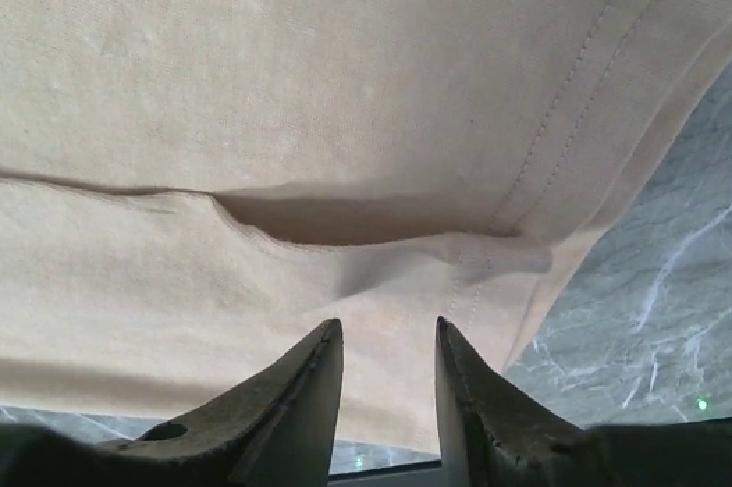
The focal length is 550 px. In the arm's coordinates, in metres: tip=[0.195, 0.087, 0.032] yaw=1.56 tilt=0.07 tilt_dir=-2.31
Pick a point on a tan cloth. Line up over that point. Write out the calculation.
Tan cloth: pixel (226, 142)
Going straight down, the gripper lands at: (391, 287)
Gap right in the picture ≈ -0.040 m
Gap up in the picture ≈ 0.045 m
Picture right, in the arm's axes = (cos(yaw), sin(yaw)) = (cos(1.56), sin(1.56)) = (0.011, 1.000)
Picture up, in the arm's axes = (-sin(yaw), cos(yaw)) = (-1.000, 0.011)
Move = gap right × picture right + gap up × picture up = -0.040 × (0.011, 1.000) + 0.045 × (-1.000, 0.011) = (-0.045, -0.040) m
Goal = tip + move = (0.195, 0.087) + (-0.045, -0.040) = (0.150, 0.047) m
Length of the move = √((-0.045)² + (-0.040)²) = 0.060 m
Lined up before moving (within 0.02 m)? 0.060 ≥ 0.02, so no
